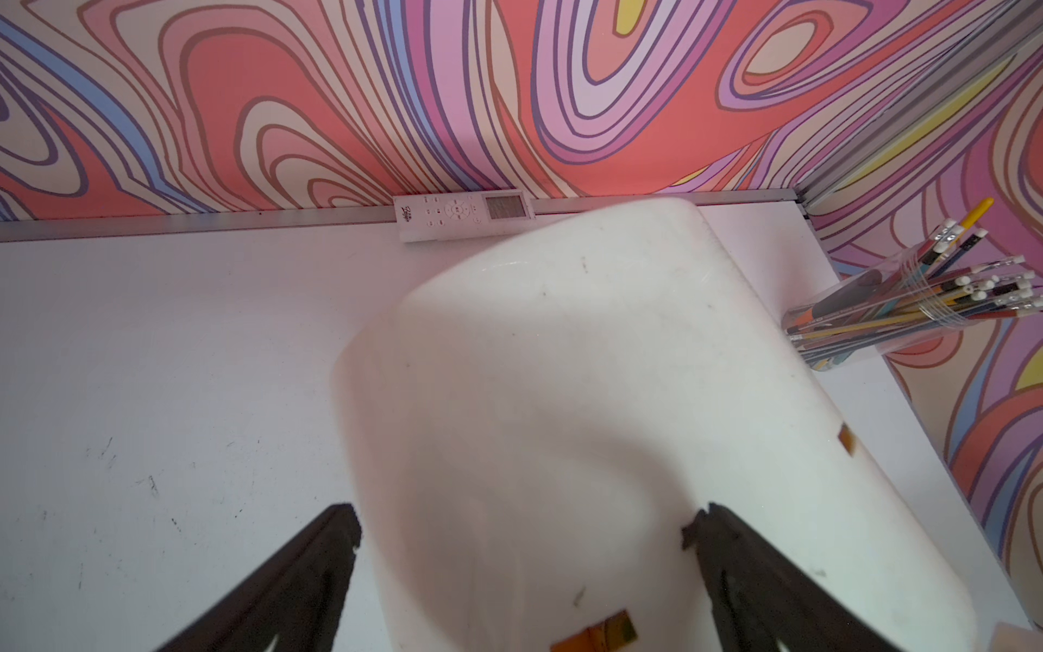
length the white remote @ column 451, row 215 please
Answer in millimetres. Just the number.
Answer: 150
